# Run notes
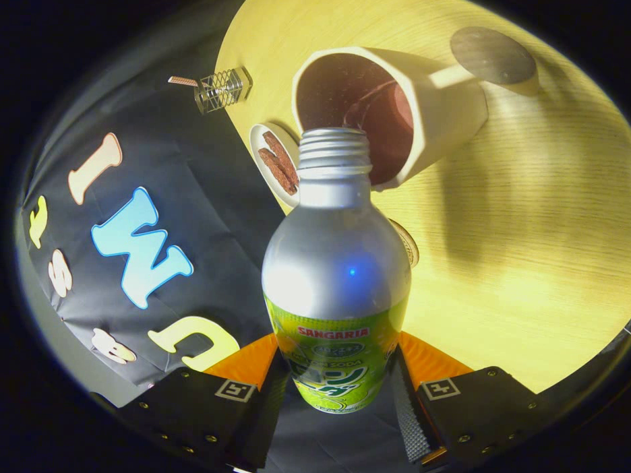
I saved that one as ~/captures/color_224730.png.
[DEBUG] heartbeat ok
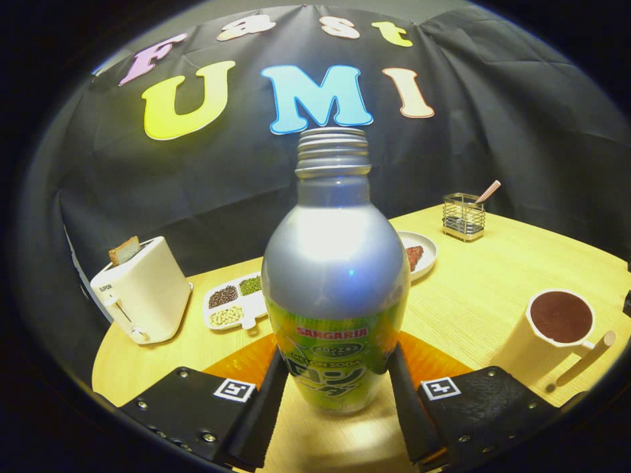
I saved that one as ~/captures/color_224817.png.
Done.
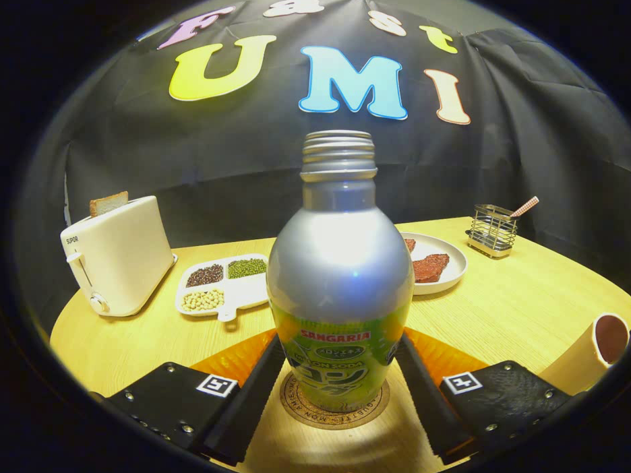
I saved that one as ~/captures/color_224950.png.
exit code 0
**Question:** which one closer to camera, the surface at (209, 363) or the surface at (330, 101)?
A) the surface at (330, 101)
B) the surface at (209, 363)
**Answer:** B

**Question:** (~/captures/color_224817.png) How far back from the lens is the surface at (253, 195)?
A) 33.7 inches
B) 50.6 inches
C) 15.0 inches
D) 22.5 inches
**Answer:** D

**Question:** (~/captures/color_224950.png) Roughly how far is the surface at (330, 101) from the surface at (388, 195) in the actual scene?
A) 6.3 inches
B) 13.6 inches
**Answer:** B

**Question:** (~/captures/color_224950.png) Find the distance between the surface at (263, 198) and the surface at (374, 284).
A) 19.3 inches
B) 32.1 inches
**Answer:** A

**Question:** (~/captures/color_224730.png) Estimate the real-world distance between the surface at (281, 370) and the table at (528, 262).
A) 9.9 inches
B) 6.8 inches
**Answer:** A

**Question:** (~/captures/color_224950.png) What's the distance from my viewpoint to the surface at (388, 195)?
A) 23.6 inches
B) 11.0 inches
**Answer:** A

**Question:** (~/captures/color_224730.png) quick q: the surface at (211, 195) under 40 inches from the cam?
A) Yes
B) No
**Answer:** A

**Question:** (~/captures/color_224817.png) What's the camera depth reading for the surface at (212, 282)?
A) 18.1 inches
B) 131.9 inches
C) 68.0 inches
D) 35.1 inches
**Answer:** A

